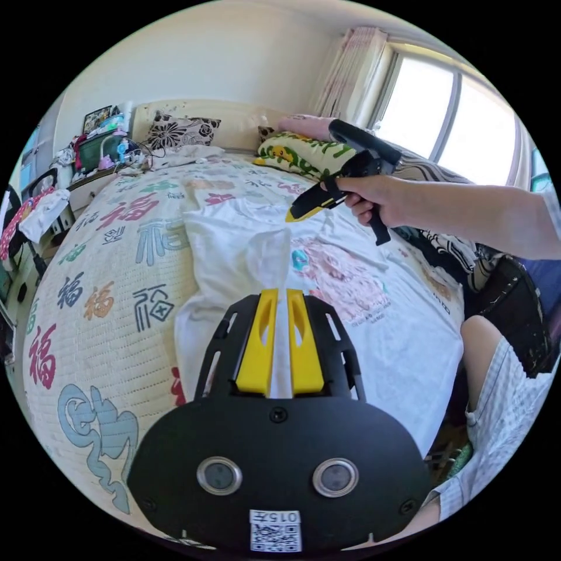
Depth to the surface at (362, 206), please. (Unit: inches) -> 7.6 inches
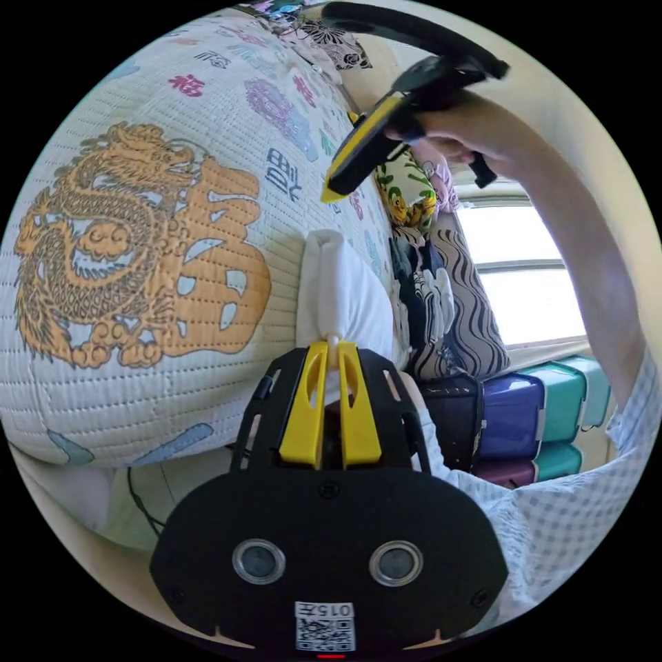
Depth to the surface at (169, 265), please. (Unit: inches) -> 3.3 inches
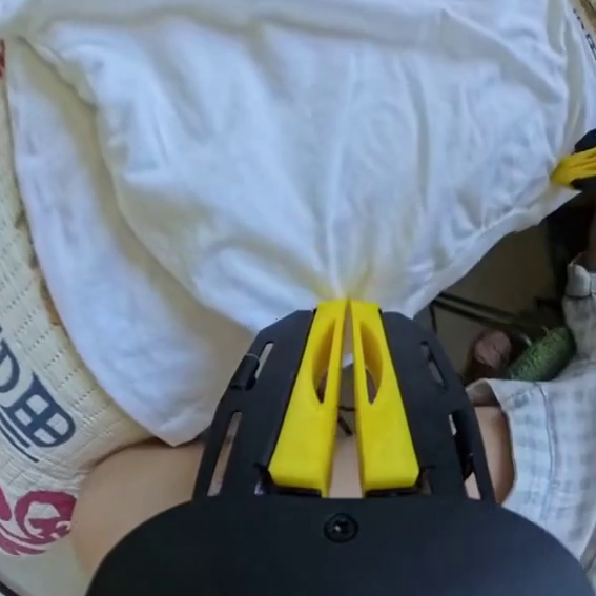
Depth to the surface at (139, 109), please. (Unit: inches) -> 5.0 inches
